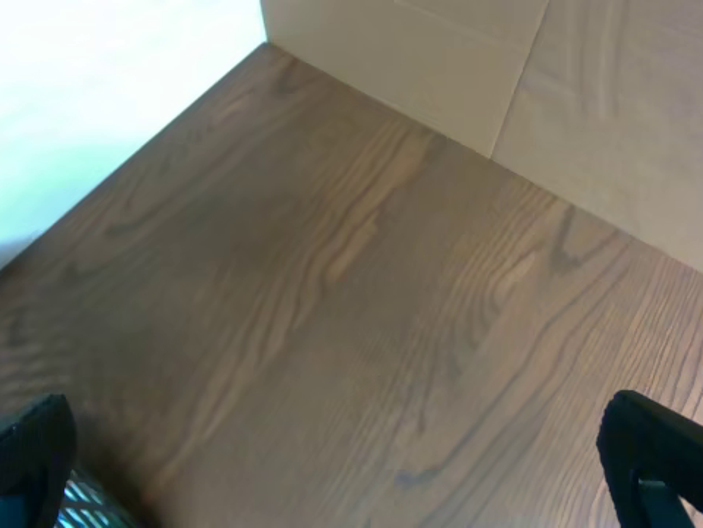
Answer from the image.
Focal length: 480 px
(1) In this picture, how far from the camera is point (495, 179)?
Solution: 63.9 cm
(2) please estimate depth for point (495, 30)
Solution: 50.0 cm
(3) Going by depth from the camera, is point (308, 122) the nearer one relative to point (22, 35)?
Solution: Nope
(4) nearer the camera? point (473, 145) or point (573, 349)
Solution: Point (573, 349)
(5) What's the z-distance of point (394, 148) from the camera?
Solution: 66.6 cm
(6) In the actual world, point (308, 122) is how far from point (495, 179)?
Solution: 27.7 cm
